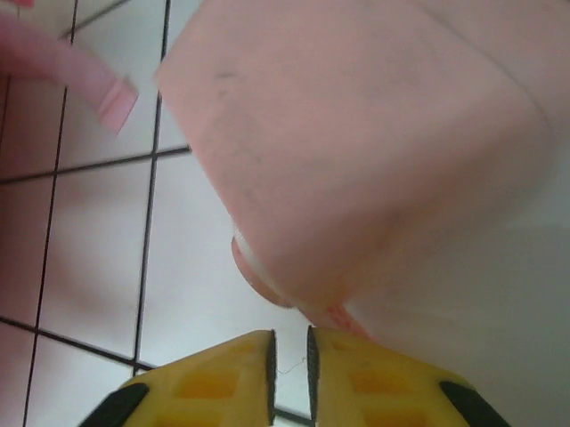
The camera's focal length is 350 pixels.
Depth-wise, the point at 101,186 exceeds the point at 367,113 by 120mm.
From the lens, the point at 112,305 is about 177mm away.
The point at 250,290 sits 132mm from the camera.
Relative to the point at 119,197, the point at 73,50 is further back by 47mm.
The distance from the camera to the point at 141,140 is 180mm.
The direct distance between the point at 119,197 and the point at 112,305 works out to 55mm.
